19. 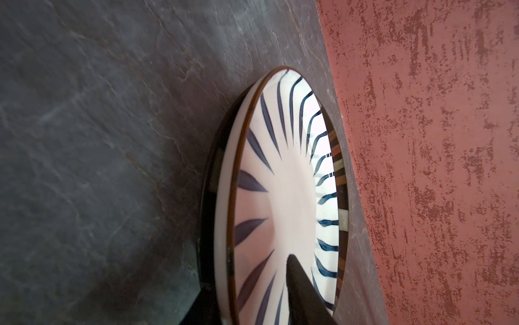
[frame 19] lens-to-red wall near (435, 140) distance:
301 millimetres
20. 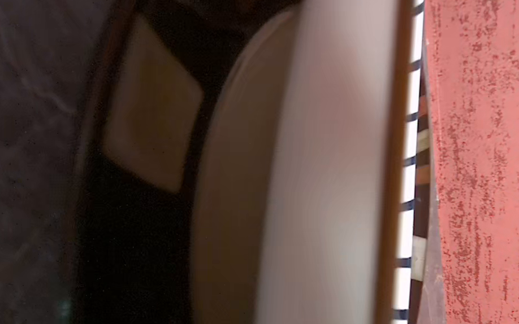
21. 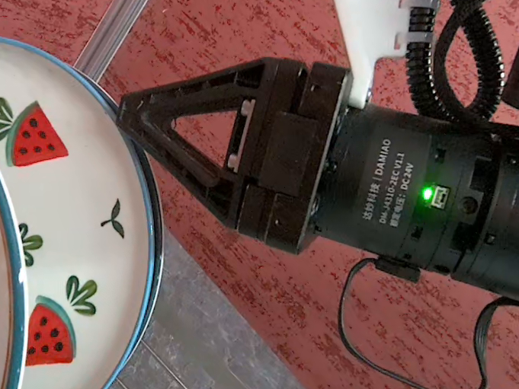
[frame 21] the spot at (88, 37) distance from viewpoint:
779 millimetres
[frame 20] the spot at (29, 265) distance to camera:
79 millimetres
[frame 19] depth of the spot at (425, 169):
325 millimetres
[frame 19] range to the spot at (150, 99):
101 millimetres
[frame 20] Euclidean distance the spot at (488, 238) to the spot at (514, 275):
53 millimetres
